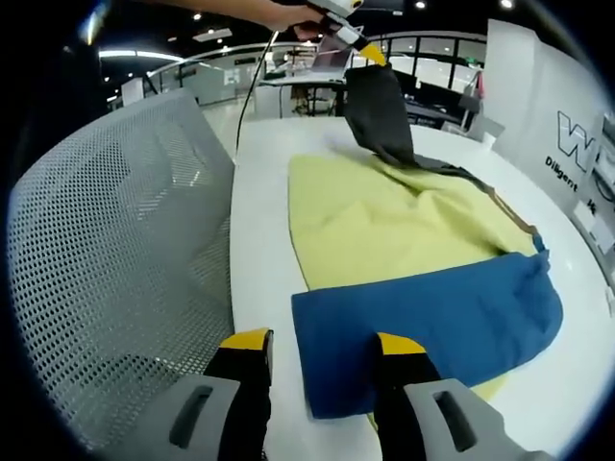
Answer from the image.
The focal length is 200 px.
- distance from camera to the black sleeve at (380, 115)? Reply in plain English.
- 25.2 centimetres from the camera.
- distance from camera to point (317, 301)? Reply in plain English.
- 13.8 centimetres from the camera.
- distance from camera to point (233, 274)? Reply in plain English.
- 15.3 centimetres from the camera.
- distance from camera to point (392, 344)? Reply in plain English.
- 8.9 centimetres from the camera.
- distance from camera to point (233, 187)? Reply in plain English.
- 24.3 centimetres from the camera.
